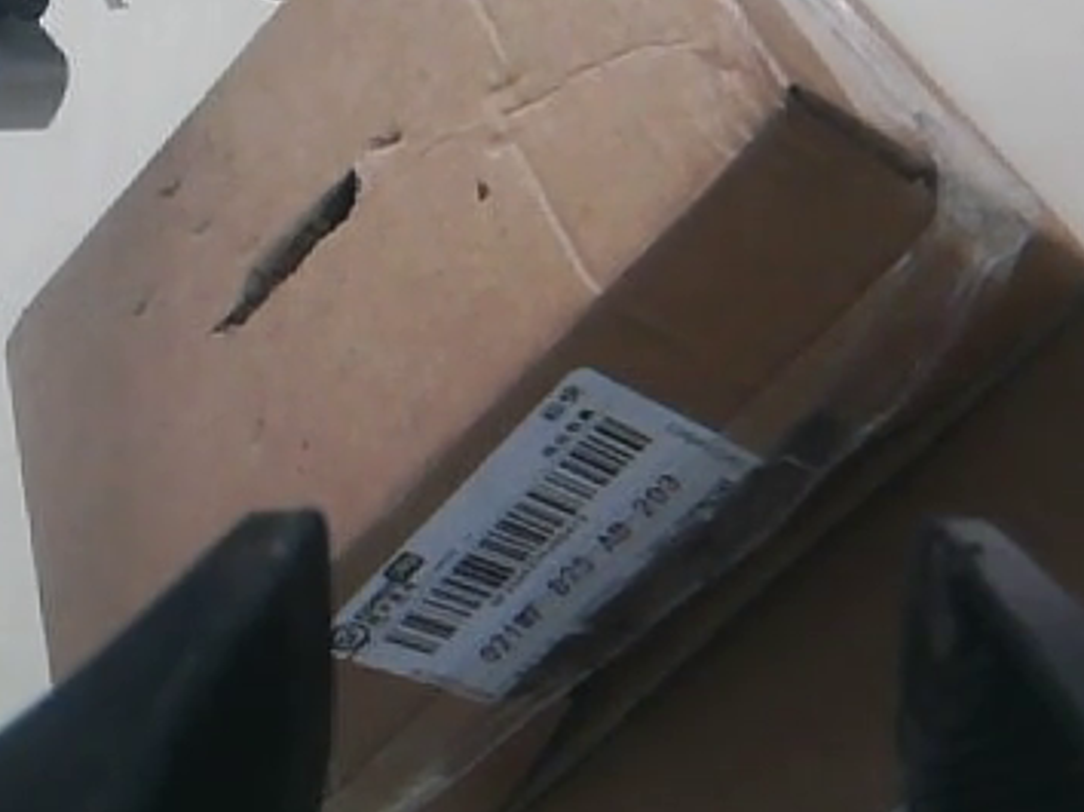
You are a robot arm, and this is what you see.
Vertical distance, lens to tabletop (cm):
27.2
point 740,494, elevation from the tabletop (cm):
4.9
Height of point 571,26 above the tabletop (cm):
10.5
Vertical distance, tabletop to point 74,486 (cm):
10.6
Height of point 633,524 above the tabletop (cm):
6.3
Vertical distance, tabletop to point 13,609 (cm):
0.0
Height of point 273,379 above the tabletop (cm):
10.5
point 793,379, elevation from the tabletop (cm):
6.2
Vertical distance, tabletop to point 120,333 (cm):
10.6
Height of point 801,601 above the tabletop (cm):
0.0
